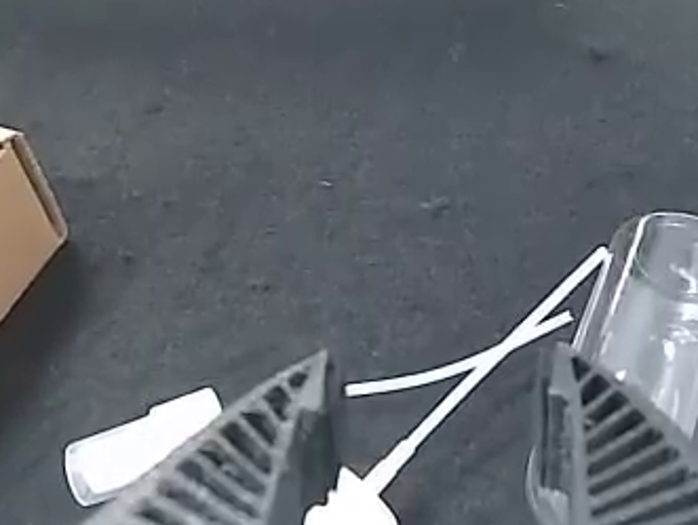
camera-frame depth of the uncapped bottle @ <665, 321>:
262 millimeters
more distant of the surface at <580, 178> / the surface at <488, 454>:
the surface at <580, 178>
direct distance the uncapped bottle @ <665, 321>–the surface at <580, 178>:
88 millimeters
